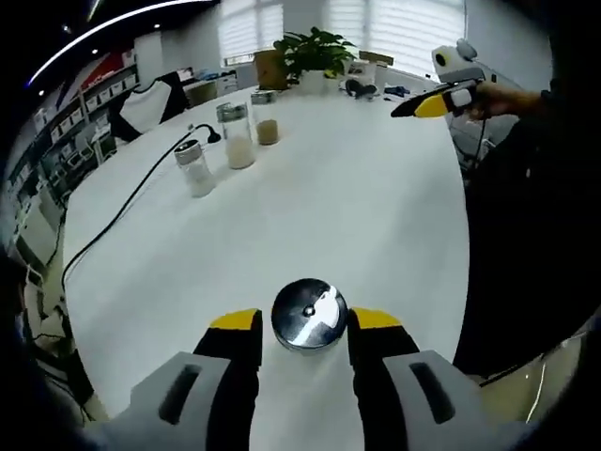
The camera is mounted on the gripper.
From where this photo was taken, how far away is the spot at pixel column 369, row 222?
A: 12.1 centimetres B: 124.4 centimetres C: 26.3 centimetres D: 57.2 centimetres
C
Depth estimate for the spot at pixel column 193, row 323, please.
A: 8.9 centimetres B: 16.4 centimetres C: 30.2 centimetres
B
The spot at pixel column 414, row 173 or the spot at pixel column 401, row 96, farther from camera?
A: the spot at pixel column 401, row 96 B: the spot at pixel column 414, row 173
A
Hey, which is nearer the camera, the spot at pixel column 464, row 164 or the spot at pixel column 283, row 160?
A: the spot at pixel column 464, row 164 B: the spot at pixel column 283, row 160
B
